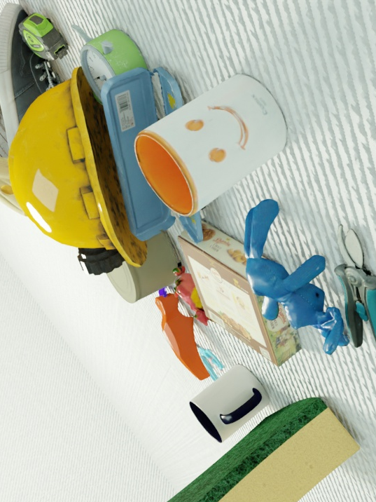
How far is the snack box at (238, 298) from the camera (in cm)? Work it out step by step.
Endpoints: (202, 225), (287, 360)
Actual span ≈ 19.4 cm
Span in pixels = √((287 − 202)² + (360 − 225)²) = 160 px
Focal length ≈ 640 px
Distance from the camera = focal length × actual span / span in pixels = 640 × 19.4 / 160 = 77.6 cm
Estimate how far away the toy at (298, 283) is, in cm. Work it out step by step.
Endpoints: (263, 200), (327, 354)
Actual span ≈ 16.3 cm
Span in pixels = √((327 − 263)² + (354 − 200)²) = 167 px
Distance from the camera = focal length × actual span / span in pixels = 640 × 16.3 / 167 = 62.5 cm
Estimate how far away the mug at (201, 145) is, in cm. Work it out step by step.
Endpoints: (149, 185), (277, 102)
Actual span ≈ 13.1 cm
Span in pixels = √((277 − 149)² + (185 − 102)²) = 153 px
Distance from the camera = focal length × actual span / span in pixels = 640 × 13.1 / 153 = 54.8 cm
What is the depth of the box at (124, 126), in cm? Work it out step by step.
Endpoints: (156, 67), (196, 242)
Actual span ≈ 19.6 cm
Span in pixels = √((196 − 156)² + (242 − 67)²) = 180 px
Distance from the camera = focal length × actual span / span in pixels = 640 × 19.6 / 180 = 69.7 cm
